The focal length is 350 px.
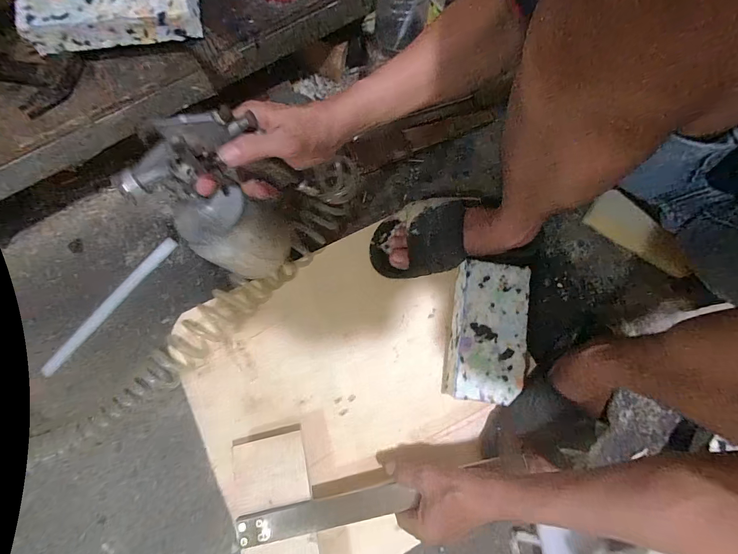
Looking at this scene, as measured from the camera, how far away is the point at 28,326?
522 mm

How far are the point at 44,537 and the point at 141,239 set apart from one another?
422 mm

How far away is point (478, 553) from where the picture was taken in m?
0.46

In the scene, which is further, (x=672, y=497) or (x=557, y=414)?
(x=557, y=414)

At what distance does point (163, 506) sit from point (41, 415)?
21.7cm

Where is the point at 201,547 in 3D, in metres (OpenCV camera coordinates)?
(-0.219, 0.353, 0.453)

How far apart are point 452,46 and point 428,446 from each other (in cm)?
47.7

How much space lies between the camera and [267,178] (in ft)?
1.25

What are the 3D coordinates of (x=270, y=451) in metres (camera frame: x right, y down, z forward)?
(-0.125, 0.221, 0.440)

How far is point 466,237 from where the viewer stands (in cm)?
48.6

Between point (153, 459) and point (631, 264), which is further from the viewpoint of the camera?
point (631, 264)

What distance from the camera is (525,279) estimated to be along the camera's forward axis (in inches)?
19.40

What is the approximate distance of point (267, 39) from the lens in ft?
1.53

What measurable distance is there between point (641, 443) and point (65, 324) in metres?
0.87

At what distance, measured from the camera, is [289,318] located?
520 mm

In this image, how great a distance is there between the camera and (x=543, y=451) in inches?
17.44

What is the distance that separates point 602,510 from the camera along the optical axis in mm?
292

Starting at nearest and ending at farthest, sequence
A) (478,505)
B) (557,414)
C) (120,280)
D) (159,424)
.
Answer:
1. (478,505)
2. (557,414)
3. (159,424)
4. (120,280)

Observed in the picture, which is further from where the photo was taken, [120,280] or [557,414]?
[120,280]

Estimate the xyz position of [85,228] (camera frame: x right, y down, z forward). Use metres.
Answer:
(-0.463, -0.079, 0.568)

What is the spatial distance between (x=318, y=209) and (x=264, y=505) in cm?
39.4

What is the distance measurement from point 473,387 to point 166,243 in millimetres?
513

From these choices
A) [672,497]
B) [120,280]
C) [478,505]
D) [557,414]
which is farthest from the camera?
[120,280]
